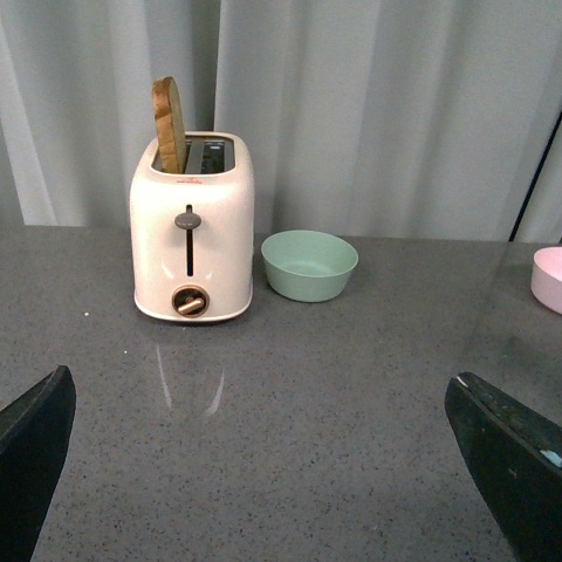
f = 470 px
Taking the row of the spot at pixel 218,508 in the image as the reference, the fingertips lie above it.
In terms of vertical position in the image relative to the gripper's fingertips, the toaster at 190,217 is further up.
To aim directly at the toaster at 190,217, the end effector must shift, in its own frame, down.
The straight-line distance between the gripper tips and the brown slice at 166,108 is 42.9 cm.
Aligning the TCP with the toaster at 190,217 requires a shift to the left.
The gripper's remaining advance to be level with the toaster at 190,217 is 32.9 cm.
